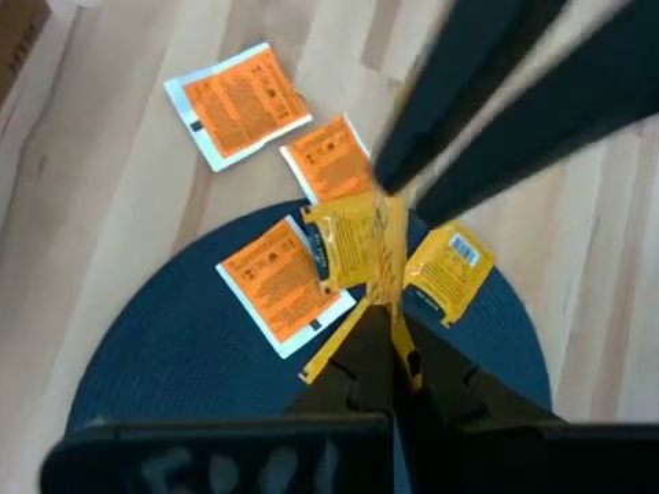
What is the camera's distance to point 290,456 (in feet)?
0.119

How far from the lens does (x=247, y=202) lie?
0.322m

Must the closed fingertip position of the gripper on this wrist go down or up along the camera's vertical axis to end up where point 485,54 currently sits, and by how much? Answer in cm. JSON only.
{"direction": "up", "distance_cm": 4.6}

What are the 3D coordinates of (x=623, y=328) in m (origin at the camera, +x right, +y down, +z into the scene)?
(0.291, 0.081, 0.421)

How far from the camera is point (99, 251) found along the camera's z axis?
294 mm

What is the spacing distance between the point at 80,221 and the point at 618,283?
0.466 m

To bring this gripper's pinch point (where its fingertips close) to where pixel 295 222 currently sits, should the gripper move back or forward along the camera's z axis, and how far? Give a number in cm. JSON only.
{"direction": "forward", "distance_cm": 21.9}

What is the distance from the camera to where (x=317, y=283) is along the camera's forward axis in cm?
32.7

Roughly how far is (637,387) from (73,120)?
0.537 m

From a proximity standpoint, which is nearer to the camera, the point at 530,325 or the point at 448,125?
the point at 448,125

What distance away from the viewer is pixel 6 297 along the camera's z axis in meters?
0.278

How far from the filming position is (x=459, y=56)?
6.0cm

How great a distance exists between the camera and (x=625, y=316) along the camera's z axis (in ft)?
1.385

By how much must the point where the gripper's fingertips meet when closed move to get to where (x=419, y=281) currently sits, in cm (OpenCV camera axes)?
(5.5, 0.8, 24.2)

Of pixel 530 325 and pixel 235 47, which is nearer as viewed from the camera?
pixel 235 47

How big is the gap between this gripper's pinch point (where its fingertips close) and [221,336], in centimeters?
22.5

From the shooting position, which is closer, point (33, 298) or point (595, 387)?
point (33, 298)

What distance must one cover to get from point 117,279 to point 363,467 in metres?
0.295

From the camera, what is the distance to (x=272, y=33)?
33.3cm

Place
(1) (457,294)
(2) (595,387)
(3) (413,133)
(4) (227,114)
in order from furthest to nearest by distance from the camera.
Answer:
(2) (595,387)
(1) (457,294)
(4) (227,114)
(3) (413,133)

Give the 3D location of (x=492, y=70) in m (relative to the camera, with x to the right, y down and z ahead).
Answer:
(0.023, -0.025, 0.063)

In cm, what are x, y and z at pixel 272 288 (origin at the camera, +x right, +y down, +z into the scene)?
(-4.0, 3.0, 31.9)

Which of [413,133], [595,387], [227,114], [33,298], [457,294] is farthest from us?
[595,387]

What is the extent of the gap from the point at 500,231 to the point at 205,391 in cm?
27.2

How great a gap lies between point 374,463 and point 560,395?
0.431 meters

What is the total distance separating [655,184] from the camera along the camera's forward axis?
0.442 m

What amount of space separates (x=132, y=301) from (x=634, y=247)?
1.504 feet
